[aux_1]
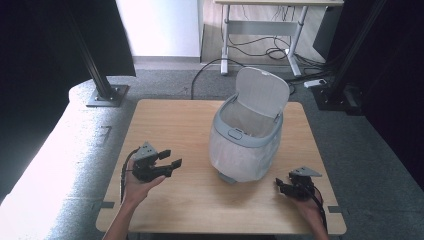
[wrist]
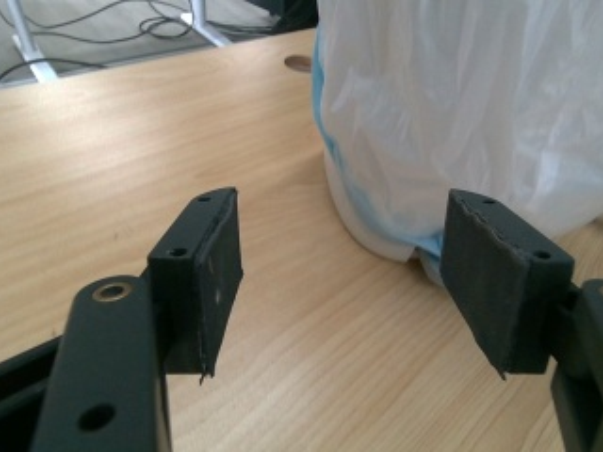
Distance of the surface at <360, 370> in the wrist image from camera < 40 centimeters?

Yep.

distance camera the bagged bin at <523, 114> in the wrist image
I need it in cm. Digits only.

17.3

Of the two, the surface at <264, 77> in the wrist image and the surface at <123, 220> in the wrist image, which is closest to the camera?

surface at <123, 220> in the wrist image

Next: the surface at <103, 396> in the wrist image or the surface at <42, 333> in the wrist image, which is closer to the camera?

surface at <103, 396> in the wrist image

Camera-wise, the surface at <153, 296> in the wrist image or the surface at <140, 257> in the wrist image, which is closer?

surface at <153, 296> in the wrist image

